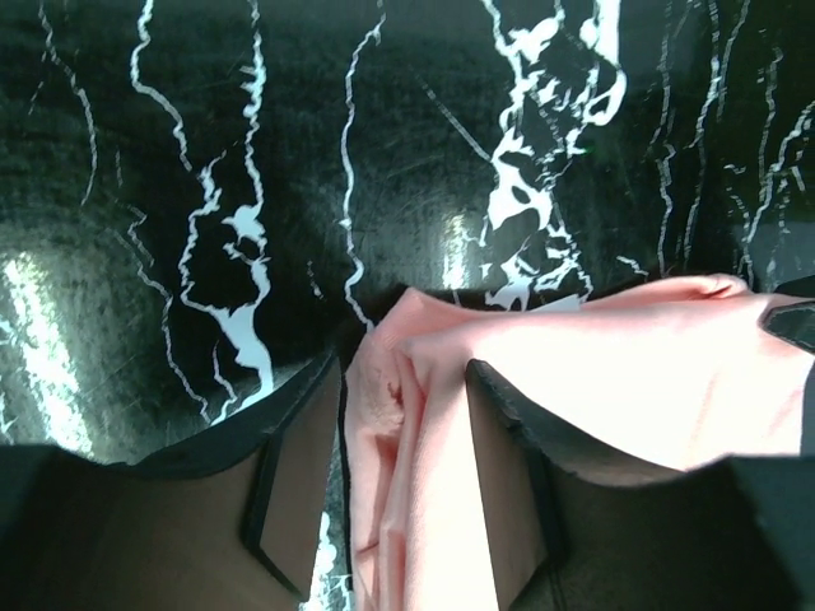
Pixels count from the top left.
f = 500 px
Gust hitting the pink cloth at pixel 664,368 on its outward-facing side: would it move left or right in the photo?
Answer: Left
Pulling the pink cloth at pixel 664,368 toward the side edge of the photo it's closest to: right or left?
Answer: Right
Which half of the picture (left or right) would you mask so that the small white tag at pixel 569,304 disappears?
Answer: Right
